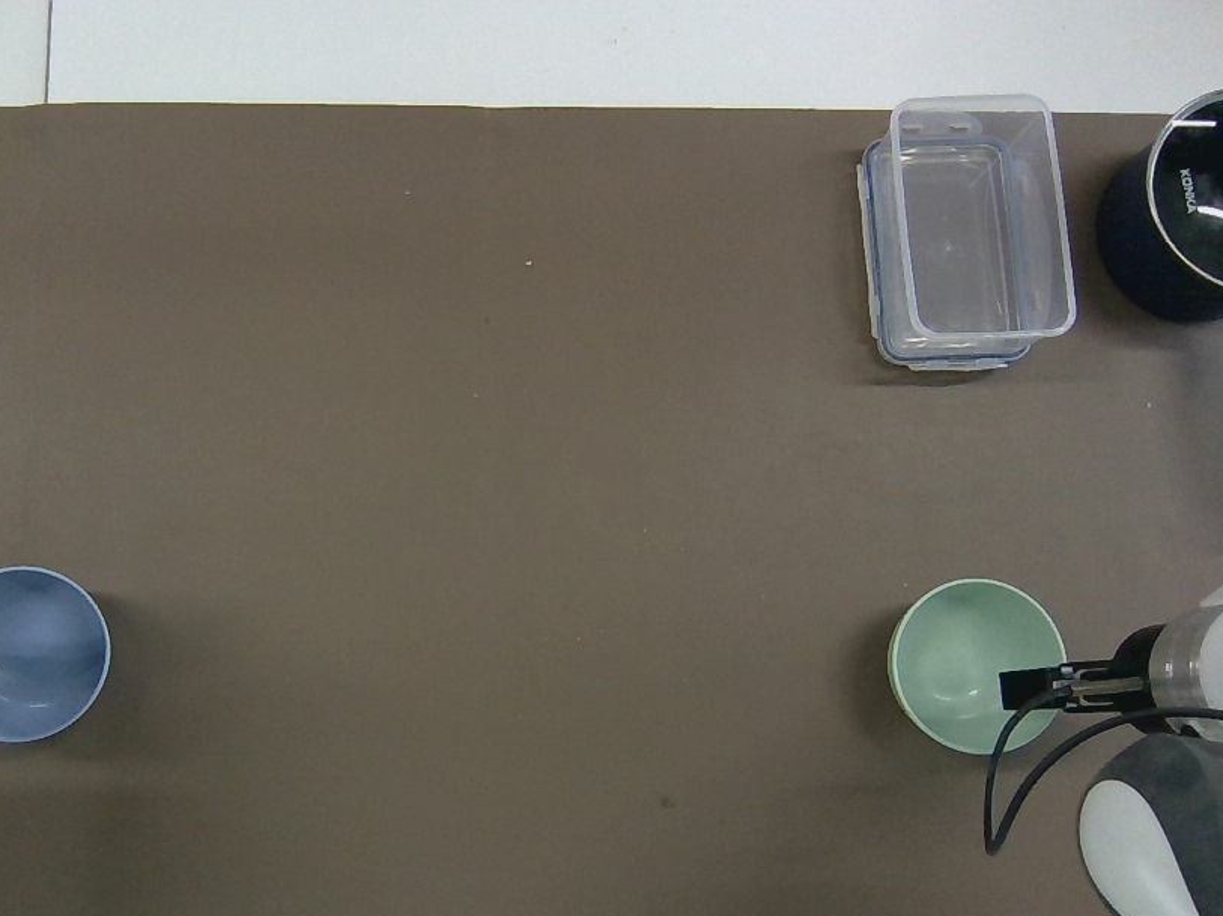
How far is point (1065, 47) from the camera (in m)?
0.911
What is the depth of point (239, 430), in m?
0.873
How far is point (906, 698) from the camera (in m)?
0.832
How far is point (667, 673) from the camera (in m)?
0.846
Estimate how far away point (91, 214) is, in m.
0.888
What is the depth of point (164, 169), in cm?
89.3
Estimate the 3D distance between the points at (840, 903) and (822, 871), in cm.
2.8
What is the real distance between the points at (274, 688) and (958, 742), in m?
0.548
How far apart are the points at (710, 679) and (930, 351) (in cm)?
33.3
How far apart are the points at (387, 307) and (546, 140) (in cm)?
20.3
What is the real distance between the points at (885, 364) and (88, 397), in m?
0.677
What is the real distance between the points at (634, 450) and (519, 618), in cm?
17.2
